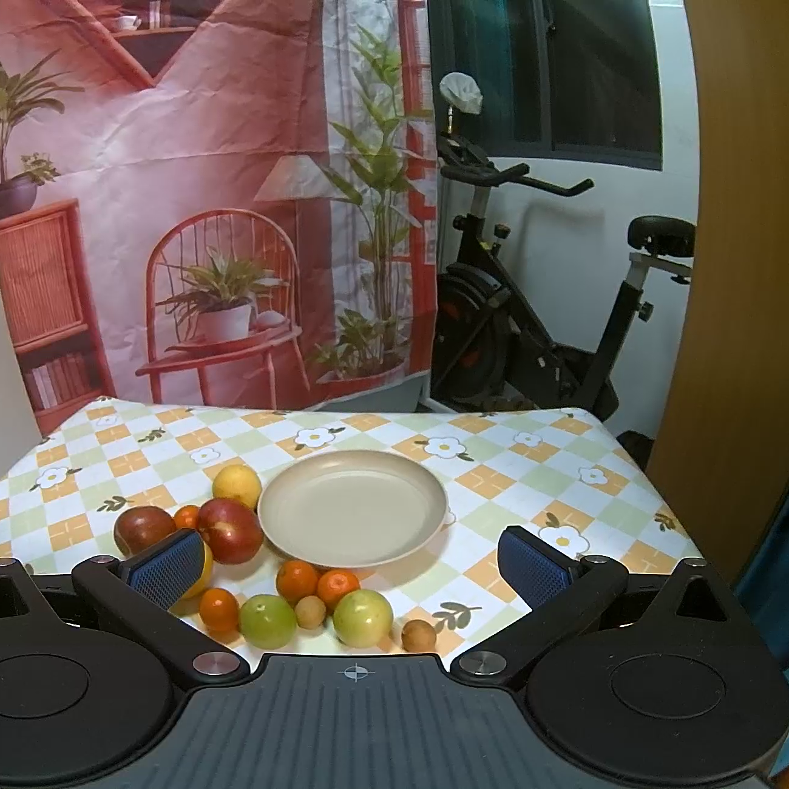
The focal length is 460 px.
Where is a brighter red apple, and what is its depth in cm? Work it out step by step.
Location: (227, 524)
Opposite edges: (214, 498), (248, 560)
Size in pixels = √((248 - 214)² + (560 - 498)²) = 71 px
True size ≈ 6.7 cm
Depth = focal length · true size / size in pixels = 460 · 6.7 / 71 = 43.4 cm
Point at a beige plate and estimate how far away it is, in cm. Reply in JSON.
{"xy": [349, 508], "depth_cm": 49.0}
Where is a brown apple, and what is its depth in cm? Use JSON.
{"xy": [140, 527], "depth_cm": 39.1}
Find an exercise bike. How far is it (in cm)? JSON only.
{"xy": [491, 343], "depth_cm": 143.7}
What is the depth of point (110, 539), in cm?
44.6
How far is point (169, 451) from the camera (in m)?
0.611
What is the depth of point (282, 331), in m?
1.201
